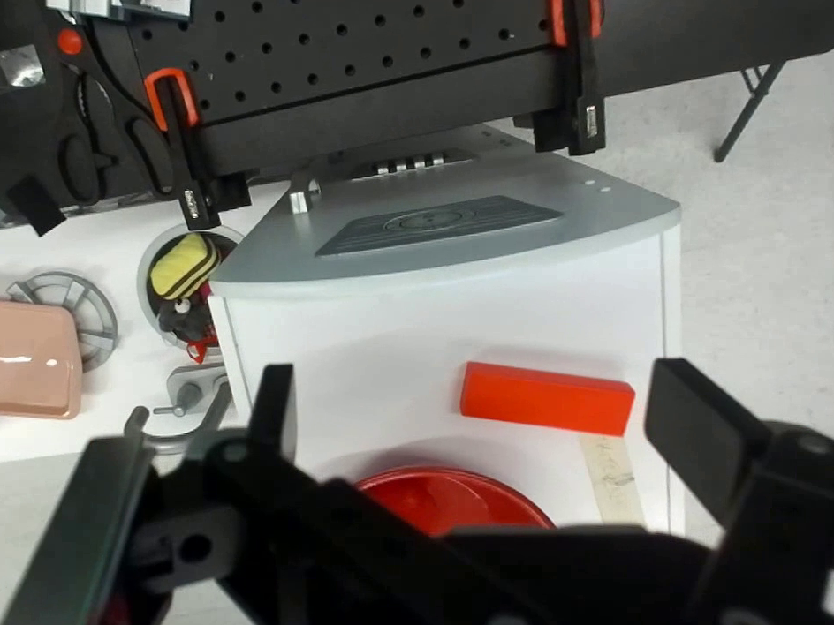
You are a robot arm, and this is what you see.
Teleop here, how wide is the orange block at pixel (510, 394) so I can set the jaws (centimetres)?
3.1 centimetres
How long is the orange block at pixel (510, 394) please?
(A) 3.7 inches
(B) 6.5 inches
A
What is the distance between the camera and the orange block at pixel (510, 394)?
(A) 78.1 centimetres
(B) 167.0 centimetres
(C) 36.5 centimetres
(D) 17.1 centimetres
C
